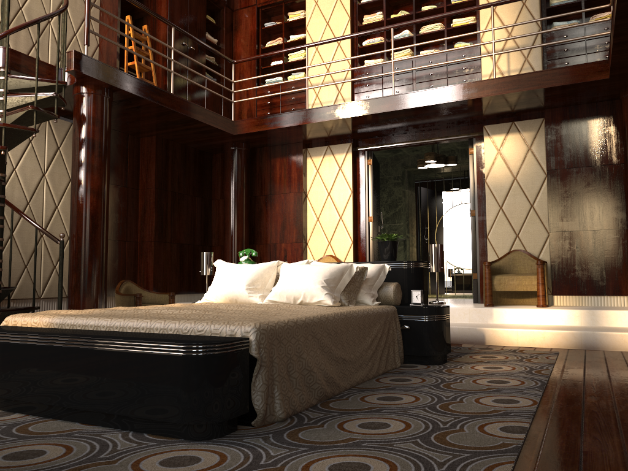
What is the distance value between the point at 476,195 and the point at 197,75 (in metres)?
3.62

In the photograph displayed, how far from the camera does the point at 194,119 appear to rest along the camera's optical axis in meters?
5.65

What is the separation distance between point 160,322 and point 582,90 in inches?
171

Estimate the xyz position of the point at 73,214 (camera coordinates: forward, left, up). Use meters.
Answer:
(4.55, 2.01, 0.17)

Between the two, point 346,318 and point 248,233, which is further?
point 248,233

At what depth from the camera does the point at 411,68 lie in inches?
212

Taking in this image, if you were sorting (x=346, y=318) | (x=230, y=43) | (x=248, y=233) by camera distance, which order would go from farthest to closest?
(x=230, y=43) → (x=248, y=233) → (x=346, y=318)

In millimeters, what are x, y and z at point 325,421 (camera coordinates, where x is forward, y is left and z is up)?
(2040, -43, -696)

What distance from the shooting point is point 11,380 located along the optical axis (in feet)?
7.15

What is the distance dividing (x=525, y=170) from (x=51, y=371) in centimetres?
479

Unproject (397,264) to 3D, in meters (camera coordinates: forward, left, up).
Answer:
(3.72, -0.57, -0.20)

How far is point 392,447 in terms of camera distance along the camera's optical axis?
1.71 m

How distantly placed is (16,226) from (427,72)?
4.49 metres

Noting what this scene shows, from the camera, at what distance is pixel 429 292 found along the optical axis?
778cm

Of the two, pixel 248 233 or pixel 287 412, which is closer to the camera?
pixel 287 412

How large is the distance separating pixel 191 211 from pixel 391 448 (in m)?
5.43

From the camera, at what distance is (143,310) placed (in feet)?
8.61

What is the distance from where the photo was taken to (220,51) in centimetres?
723

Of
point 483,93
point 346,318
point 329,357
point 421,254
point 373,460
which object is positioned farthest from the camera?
point 421,254

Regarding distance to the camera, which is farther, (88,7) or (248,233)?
(248,233)

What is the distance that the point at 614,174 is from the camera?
5058 millimetres

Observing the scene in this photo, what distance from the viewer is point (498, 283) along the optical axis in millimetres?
5098

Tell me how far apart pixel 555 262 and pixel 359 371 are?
3265 mm
